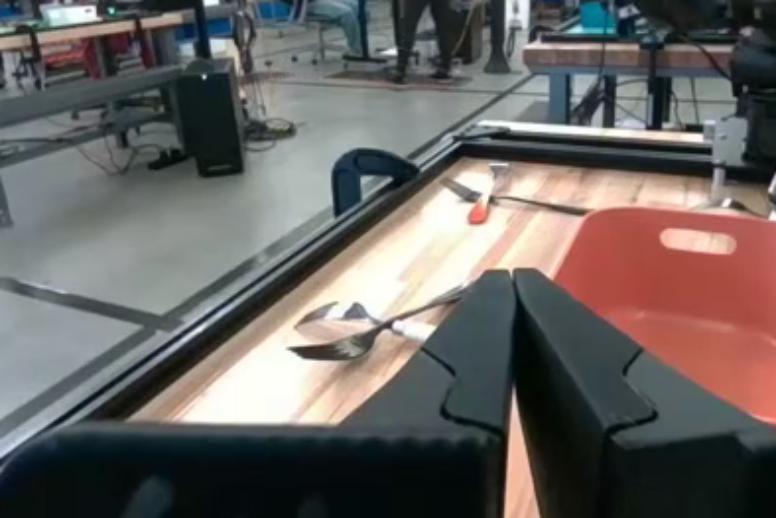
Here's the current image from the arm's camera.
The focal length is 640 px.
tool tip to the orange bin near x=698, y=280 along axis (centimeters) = 28.5
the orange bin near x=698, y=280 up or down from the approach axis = down
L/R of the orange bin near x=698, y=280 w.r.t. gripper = right
